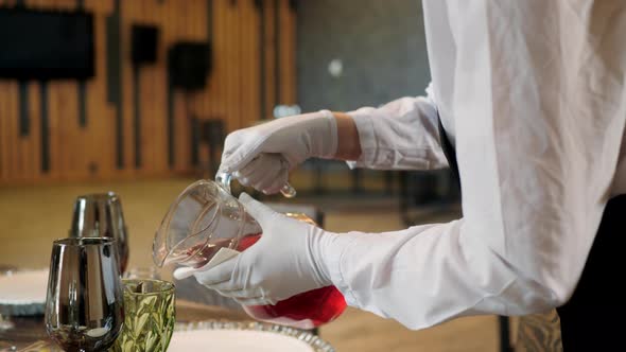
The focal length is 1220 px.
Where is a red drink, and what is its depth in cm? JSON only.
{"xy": [298, 303], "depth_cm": 140.2}
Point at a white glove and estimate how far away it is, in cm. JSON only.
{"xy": [273, 261], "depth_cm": 134.5}
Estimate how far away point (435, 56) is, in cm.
125.6
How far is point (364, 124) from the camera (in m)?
1.668
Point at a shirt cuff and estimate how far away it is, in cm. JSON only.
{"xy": [364, 137], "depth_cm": 167.2}
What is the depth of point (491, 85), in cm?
115.4
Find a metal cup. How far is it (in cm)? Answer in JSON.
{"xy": [101, 222], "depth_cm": 167.7}
